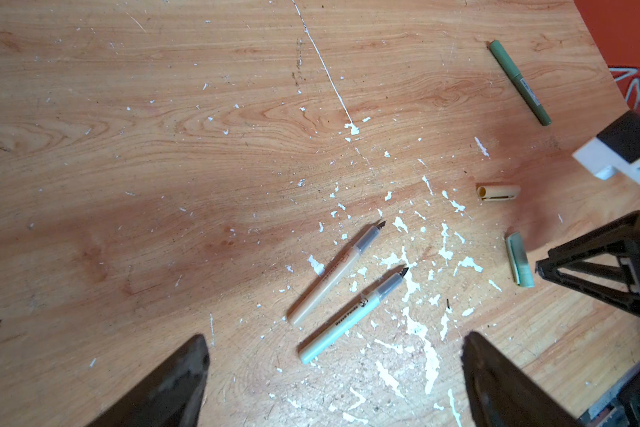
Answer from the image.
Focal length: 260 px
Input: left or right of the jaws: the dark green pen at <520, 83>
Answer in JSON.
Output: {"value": "right"}
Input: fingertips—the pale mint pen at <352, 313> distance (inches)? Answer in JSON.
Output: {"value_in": 5}
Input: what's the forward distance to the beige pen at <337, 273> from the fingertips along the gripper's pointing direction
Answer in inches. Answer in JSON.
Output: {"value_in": 4}
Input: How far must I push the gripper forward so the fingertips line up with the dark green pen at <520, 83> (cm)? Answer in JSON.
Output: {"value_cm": 34}
